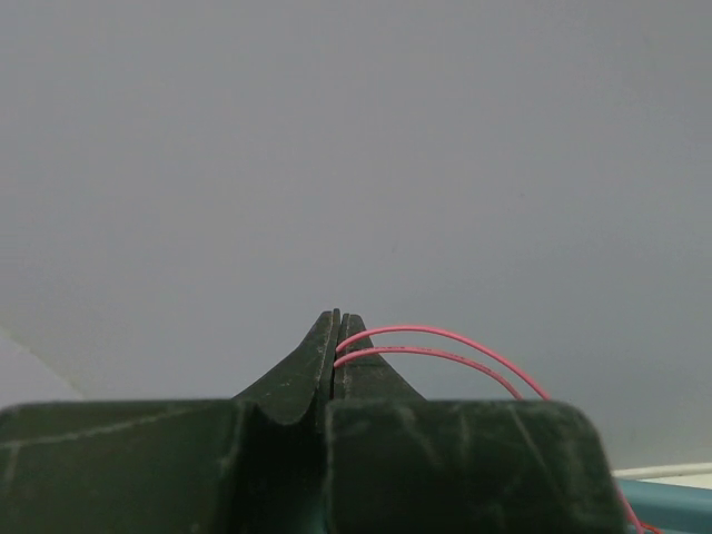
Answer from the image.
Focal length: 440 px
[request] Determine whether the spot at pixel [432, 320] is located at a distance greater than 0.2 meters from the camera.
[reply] Yes.
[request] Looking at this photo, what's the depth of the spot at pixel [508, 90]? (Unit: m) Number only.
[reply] 0.225
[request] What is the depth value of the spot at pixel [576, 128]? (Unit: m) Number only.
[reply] 0.236
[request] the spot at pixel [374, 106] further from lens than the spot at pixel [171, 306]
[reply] No.
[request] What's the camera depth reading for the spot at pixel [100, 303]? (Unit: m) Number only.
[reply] 0.339
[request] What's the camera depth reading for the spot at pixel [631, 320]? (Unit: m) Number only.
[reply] 0.335
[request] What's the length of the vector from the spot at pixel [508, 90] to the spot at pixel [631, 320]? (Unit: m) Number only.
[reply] 0.217
